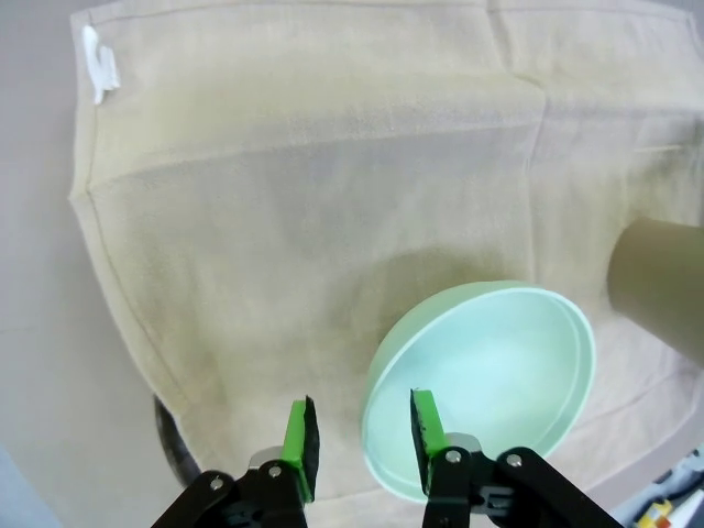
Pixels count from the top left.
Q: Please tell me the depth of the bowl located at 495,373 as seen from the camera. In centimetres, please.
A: approximately 19.8cm
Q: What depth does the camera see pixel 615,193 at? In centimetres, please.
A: approximately 21.7cm
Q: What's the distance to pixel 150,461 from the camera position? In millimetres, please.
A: approximately 197mm
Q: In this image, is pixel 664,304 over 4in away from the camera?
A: yes
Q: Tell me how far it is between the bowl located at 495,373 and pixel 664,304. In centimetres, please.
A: approximately 11.7cm
